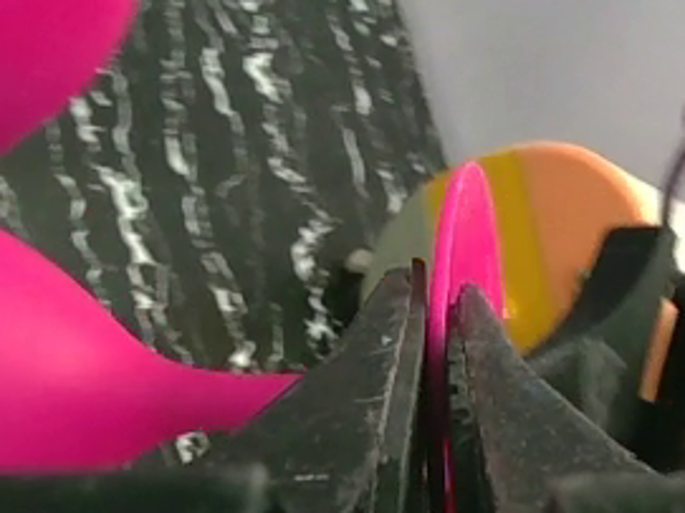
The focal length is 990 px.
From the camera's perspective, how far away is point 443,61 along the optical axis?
3.273 feet

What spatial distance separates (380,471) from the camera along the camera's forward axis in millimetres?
80

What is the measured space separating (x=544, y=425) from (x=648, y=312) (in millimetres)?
185

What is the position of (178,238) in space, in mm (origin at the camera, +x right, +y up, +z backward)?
(-103, 12, -648)

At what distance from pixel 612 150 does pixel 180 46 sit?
406 mm

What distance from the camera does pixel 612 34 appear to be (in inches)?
34.62

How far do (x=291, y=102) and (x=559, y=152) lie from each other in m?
0.24

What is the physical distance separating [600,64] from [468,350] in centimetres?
83.1

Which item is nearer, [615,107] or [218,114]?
[218,114]

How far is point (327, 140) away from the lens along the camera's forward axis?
2.638 feet

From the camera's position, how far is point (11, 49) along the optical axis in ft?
0.90

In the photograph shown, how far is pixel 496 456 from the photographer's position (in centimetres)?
8.1

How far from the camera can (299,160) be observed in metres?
0.77

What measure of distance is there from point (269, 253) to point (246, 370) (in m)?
0.09

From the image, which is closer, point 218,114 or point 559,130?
point 218,114

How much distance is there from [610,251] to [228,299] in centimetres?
41.3

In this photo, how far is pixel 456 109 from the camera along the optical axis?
38.73 inches

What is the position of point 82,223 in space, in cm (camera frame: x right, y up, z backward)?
(-14.9, 2.0, -59.3)

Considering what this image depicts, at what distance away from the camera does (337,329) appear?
2.431 feet

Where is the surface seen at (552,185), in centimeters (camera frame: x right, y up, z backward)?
(13.8, 4.6, -64.0)
